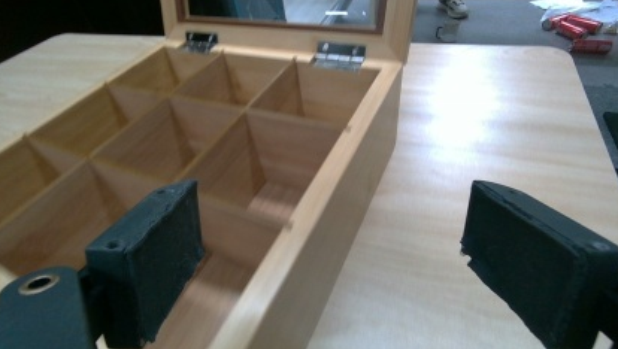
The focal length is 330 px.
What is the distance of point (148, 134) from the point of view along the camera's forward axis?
0.225m

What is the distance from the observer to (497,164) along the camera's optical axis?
0.247 metres

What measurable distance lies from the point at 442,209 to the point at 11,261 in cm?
25.3

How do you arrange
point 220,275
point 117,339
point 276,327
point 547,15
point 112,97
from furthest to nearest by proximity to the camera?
point 547,15, point 112,97, point 220,275, point 276,327, point 117,339

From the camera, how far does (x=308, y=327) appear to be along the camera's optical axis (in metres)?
0.168

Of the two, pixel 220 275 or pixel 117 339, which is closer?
pixel 117 339

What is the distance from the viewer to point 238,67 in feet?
0.929

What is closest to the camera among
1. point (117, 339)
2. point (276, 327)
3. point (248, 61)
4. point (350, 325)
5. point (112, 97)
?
point (117, 339)

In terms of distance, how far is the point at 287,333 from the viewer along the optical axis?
14.2 cm

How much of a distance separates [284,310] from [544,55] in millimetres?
381

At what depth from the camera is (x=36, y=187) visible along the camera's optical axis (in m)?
0.211

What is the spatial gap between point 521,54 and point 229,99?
1.028ft

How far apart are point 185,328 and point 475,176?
0.221 meters

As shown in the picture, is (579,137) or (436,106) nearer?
(579,137)

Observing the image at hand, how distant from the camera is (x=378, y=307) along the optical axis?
0.184 meters

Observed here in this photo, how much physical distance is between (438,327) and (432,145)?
0.485 ft

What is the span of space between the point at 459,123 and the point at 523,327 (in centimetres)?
17.3

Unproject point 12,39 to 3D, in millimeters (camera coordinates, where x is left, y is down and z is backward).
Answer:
(1004, -458, -1085)

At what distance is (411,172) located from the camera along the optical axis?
253 mm

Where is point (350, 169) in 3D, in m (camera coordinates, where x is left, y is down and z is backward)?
(-0.022, -0.003, -0.174)

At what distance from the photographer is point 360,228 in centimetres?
22.3

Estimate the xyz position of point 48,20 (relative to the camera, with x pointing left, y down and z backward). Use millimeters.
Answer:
(953, -566, -1171)

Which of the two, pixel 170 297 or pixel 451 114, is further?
pixel 451 114
